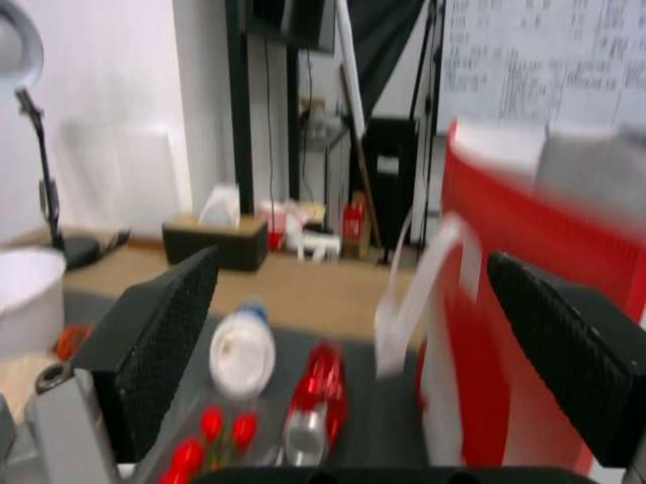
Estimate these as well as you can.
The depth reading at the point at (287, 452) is 38.9cm.
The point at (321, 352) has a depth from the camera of 47.3cm.
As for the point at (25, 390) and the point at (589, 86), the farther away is the point at (589, 86).
